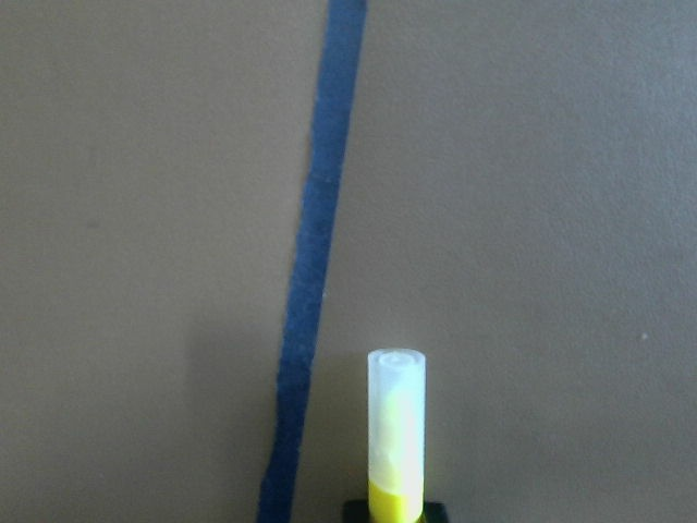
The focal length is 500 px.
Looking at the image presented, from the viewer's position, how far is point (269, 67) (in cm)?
13.6

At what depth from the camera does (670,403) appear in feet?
0.488

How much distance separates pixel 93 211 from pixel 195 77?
0.157 ft

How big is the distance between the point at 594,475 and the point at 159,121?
0.164 meters

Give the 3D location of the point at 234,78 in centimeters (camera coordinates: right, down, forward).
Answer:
(-3.1, -4.9, 13.7)

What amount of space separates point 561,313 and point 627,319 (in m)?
0.019

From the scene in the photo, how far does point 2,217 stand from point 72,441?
0.231 feet

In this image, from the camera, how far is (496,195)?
5.53 inches

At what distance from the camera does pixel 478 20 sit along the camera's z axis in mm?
133

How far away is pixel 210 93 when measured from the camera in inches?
5.43

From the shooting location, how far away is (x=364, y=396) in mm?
150

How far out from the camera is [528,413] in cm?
15.0

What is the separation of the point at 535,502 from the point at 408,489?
45 mm

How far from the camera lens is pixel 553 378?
5.83 inches

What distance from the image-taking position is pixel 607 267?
0.143m

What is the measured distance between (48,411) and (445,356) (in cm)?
12.1

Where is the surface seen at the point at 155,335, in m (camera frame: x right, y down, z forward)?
(-0.057, 0.022, 0.149)

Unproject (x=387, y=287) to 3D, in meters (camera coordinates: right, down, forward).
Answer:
(0.011, 0.008, 0.145)
